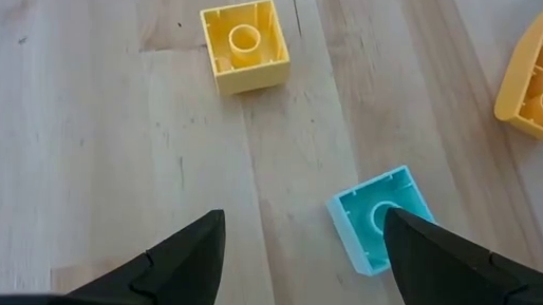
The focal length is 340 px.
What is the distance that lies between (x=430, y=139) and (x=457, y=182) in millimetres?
23

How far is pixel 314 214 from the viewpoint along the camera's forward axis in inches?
5.81

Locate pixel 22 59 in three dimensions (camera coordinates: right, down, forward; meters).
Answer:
(-0.115, -0.043, 0.160)

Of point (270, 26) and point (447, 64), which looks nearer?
point (270, 26)

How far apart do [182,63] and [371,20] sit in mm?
97

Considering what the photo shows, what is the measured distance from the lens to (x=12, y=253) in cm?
13.6

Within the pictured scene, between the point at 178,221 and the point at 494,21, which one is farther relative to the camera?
the point at 494,21

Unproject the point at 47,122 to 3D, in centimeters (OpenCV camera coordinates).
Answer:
(-9.9, -1.3, 15.2)

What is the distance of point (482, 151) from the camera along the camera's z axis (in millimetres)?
160

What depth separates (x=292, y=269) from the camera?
0.14m

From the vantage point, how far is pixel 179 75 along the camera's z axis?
16.2 centimetres

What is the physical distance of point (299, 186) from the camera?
150 mm

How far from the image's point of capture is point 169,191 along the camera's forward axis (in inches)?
5.78

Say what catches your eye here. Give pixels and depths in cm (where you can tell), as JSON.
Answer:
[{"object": "table", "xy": [63, 128], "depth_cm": 15.2}, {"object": "small teal block", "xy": [379, 217]}]

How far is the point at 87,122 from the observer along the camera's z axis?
0.15m

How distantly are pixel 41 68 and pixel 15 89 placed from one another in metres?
0.01

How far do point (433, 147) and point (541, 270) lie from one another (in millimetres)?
71
